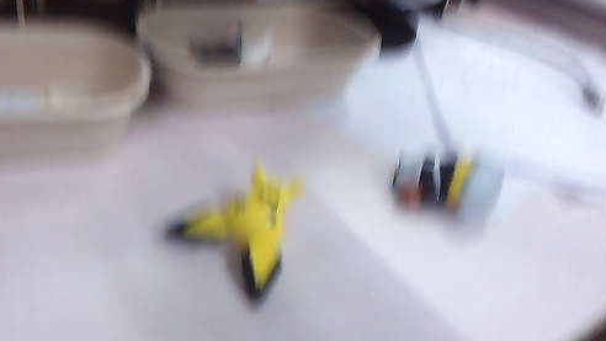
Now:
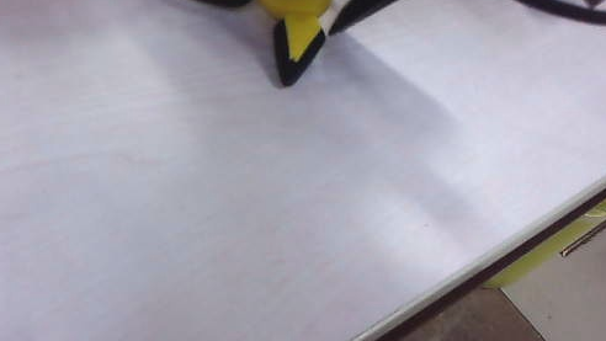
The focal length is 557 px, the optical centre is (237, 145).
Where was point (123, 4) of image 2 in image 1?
[120, 239]
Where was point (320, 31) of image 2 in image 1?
[277, 262]
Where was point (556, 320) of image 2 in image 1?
out of view
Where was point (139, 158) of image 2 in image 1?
out of view
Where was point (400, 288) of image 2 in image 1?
out of view
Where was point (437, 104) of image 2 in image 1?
[374, 322]
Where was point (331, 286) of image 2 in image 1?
out of view
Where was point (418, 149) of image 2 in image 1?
out of view
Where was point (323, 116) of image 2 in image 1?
[281, 335]
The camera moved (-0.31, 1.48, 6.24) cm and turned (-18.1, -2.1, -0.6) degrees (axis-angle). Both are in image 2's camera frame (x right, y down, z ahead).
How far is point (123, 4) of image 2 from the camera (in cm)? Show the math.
Match in image 1: (120, 239)
Lens distortion: small
Corrected for the turn = (120, 239) rotated by (18.1, 2.1, 0.6) degrees = (142, 60)
Disparity in y = 60 - 4 = 56 px
Pixels from centre = 60 - 145 = -85 px
Depth = (focal length · move down - pixels from centre · move ahead) / disparity = (557 · 1.48 - (-85) · 6.24) / 56 = (824.36 - (-530.4)) / 56 = 1354.76 / 56 = 24.2 cm
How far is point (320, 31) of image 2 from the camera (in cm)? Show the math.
Match in image 1: (277, 262)
Lens distortion: small
Corrected for the turn = (277, 262) rotated by (18.1, 2.1, 0.6) degrees = (297, 85)
Disparity in y = 85 - 31 = 54 px
Pixels from centre = 85 - 145 = -60 px
Depth = (focal length · move down - pixels from centre · move ahead) / disparity = (557 · 1.48 - (-60) · 6.24) / 54 = (824.36 - (-374.4)) / 54 = 1198.76 / 54 = 22.2 cm
